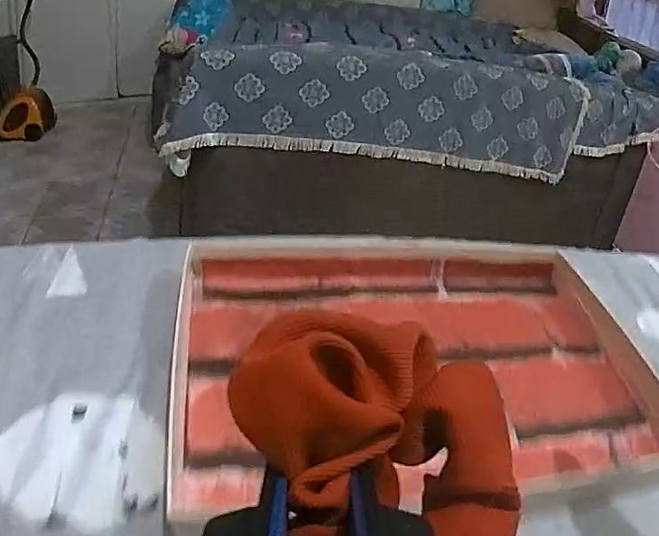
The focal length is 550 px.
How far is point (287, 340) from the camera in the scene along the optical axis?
11.6 centimetres

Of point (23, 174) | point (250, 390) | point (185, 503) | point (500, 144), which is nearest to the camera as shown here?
point (250, 390)

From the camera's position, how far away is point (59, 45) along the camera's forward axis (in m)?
2.898

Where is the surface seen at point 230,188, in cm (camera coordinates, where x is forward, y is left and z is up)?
(157.9, 29.0, 23.6)

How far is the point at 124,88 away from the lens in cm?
318.0

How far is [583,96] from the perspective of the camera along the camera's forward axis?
1.631m

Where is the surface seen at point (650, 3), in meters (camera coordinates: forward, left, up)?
(2.676, -1.985, 1.700)

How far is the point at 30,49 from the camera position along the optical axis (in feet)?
8.890

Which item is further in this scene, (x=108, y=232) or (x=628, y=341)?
(x=108, y=232)

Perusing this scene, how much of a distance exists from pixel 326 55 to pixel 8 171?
1.802 meters

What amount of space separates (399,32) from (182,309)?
2.960m

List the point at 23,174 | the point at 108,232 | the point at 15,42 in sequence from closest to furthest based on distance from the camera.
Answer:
the point at 108,232 < the point at 23,174 < the point at 15,42

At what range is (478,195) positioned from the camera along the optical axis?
1.776 metres

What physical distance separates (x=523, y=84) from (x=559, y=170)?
0.360 m

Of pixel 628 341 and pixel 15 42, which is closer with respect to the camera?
pixel 628 341

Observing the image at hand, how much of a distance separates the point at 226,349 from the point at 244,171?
1.247m

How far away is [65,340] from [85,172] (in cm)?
224.0

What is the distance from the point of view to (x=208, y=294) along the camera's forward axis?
416 mm

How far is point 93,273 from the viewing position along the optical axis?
1.377ft

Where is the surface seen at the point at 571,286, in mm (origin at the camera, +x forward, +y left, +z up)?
(454, -217, -12)

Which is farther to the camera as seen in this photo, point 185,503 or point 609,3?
point 609,3

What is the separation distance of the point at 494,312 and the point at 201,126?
45.99 inches

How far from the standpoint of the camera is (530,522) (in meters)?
0.271
